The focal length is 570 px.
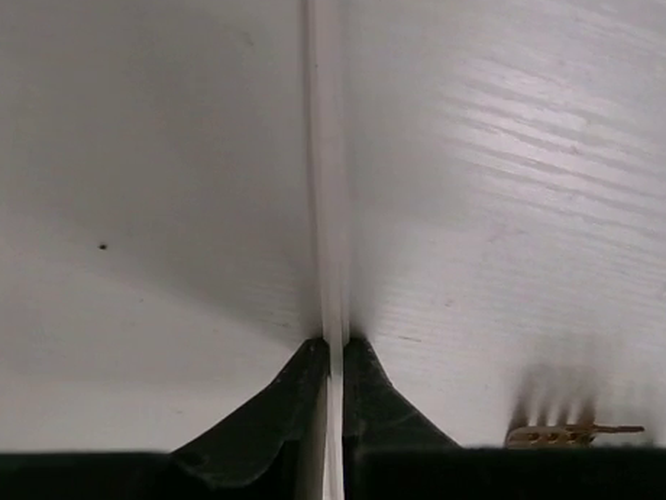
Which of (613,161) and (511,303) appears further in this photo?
(511,303)

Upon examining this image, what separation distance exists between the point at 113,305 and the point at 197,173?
0.158ft

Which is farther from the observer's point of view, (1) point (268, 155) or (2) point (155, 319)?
(2) point (155, 319)

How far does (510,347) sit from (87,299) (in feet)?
0.347

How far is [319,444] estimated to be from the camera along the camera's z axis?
0.385 feet

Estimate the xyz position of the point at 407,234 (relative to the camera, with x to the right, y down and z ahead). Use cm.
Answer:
(1.6, -0.3, 11.9)

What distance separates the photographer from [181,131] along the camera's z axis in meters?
0.105

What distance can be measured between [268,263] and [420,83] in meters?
0.052

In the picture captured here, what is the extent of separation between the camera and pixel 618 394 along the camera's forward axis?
0.511 ft

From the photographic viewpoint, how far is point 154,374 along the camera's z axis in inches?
6.23

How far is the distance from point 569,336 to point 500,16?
0.085m

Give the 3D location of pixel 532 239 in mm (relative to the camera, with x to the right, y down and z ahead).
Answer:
(42, -2, 118)

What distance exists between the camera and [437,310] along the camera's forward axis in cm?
13.5

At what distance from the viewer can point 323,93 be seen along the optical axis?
0.098 m

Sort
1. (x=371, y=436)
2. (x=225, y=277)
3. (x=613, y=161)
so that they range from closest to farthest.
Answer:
(x=371, y=436) < (x=613, y=161) < (x=225, y=277)

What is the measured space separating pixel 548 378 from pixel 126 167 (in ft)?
0.390

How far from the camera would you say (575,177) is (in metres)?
0.107

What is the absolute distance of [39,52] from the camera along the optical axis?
0.316 ft

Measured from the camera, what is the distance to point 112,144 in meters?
0.108

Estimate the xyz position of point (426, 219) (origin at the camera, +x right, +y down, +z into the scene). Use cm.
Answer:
(1.9, -0.6, 11.6)

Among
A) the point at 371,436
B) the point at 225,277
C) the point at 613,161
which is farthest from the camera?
the point at 225,277

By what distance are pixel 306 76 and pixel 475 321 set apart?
73 millimetres

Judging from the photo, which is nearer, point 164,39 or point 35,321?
point 164,39
